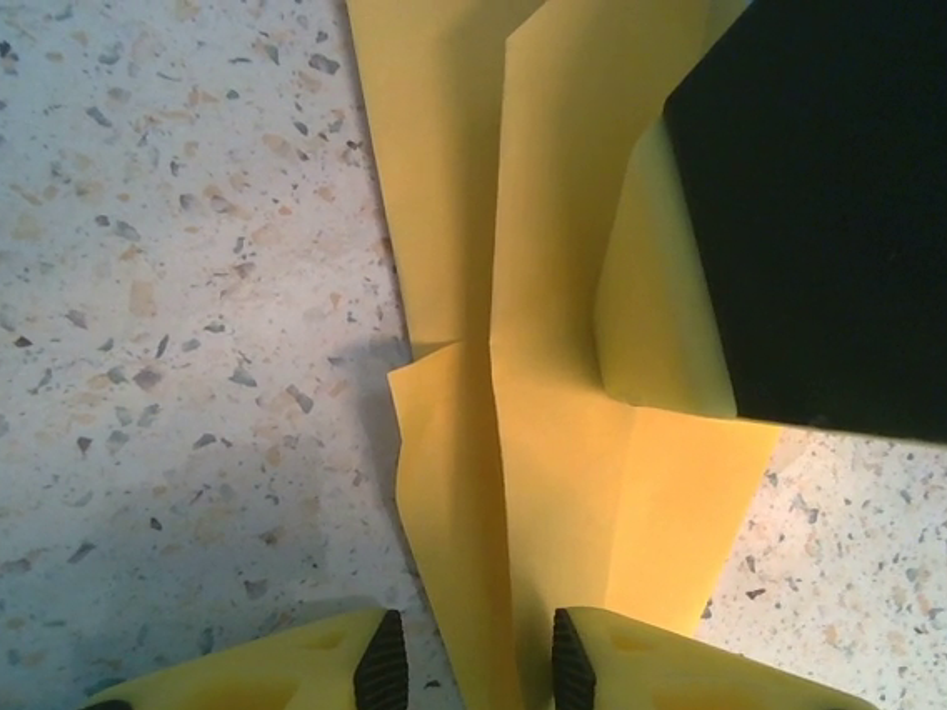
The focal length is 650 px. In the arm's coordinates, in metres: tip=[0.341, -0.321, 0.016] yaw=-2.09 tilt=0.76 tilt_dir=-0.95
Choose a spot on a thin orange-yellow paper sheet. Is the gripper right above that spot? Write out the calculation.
Thin orange-yellow paper sheet: at (574, 499)
Going straight down, the gripper lands at: (461, 632)
Error right in the picture ≈ 0.018 m
Error up in the picture ≈ 0.021 m
Picture right, in the arm's axes = (cos(yaw), sin(yaw)) = (cos(-2.09), sin(-2.09)) = (-0.496, -0.868)
Picture up, in the arm's axes = (-sin(yaw), cos(yaw)) = (0.868, -0.496)
Move = error right × picture right + error up × picture up = 0.018 × (-0.496, -0.868) + 0.021 × (0.868, -0.496) = (0.009, -0.026) m
Target = tip + move = (0.341, -0.321) + (0.009, -0.026) = (0.350, -0.347) m
Length of the move = √(0.009² + (-0.026)²) = 0.028 m
Lined up (within 0.02 m)? 0.028 ≥ 0.02, so no
